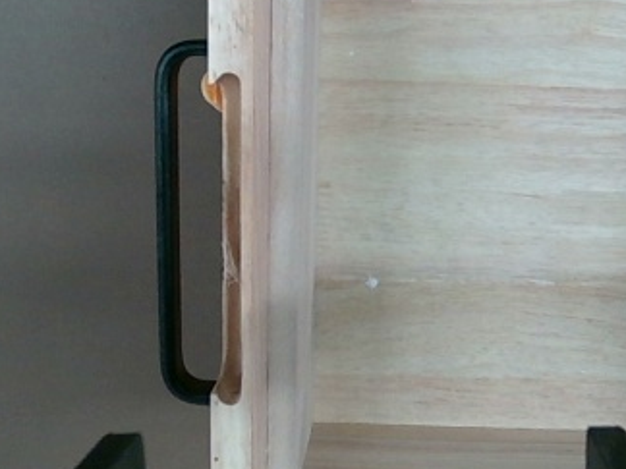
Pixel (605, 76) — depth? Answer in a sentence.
From the viewpoint of this photo, pixel (605, 76) is 35.6 centimeters away.
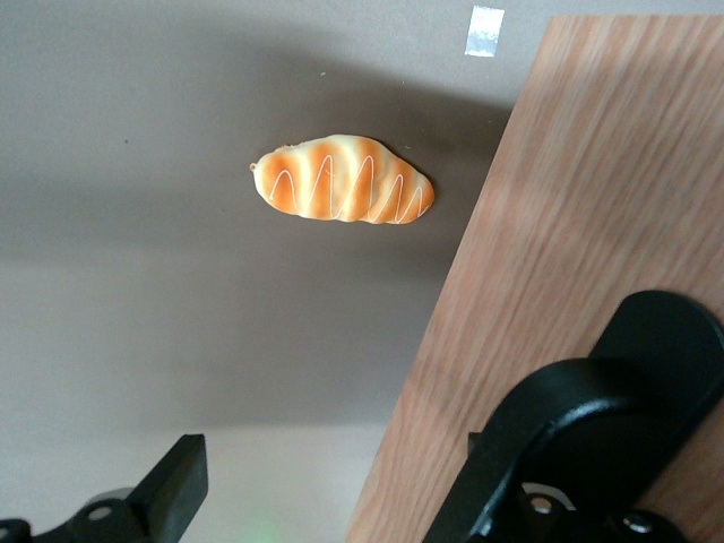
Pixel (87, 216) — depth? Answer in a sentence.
From the viewpoint of this photo, pixel (87, 216) is 30.1 centimeters away.
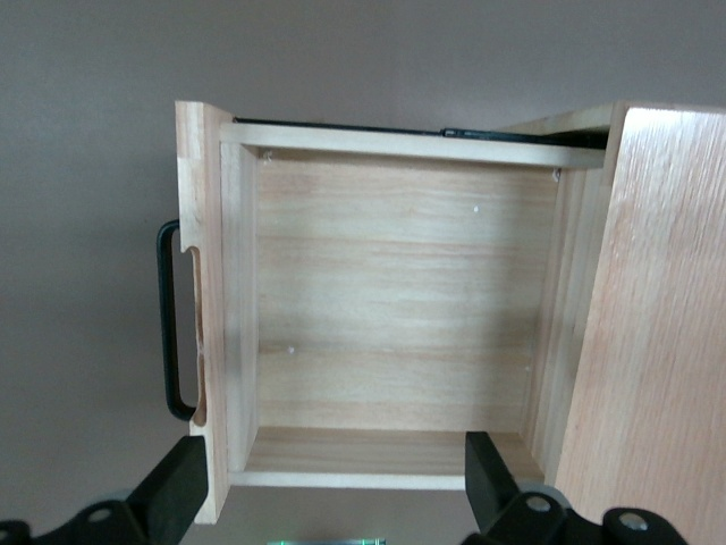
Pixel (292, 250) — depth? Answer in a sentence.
From the viewpoint of this photo, pixel (292, 250) is 38.7 centimeters away.
